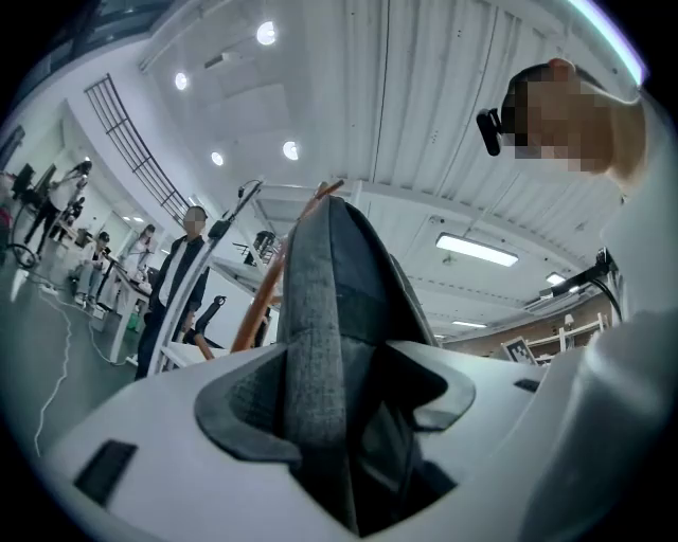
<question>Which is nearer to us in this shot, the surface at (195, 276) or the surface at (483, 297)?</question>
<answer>Pretty sure it's the surface at (195, 276).</answer>
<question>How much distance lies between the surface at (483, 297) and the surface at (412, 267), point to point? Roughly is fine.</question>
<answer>Around 2.1 m.</answer>
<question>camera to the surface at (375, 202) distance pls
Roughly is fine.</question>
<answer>About 1.8 m from the camera.</answer>
